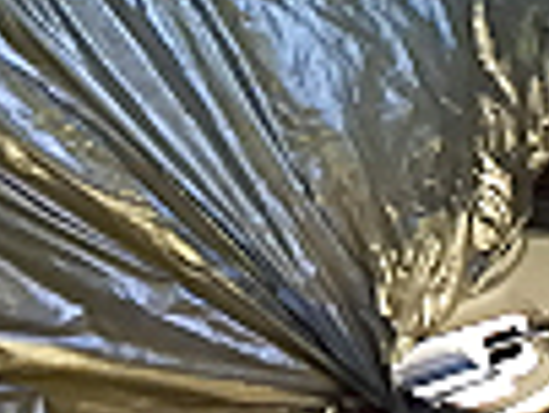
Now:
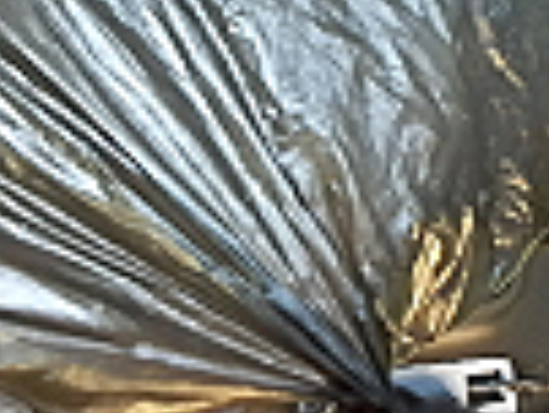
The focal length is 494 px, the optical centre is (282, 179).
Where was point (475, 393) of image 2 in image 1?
[494, 351]
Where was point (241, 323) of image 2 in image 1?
moved
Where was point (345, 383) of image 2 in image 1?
moved
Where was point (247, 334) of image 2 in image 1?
moved
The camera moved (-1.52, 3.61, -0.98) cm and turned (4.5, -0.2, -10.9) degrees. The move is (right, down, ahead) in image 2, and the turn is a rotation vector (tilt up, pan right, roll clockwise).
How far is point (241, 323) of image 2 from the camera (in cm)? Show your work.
In image 1: it moved, so can't triangulate
Estimated depth ≈ 12.4 cm
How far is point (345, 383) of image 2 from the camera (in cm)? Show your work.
In image 1: it moved, so can't triangulate
Estimated depth ≈ 12.7 cm
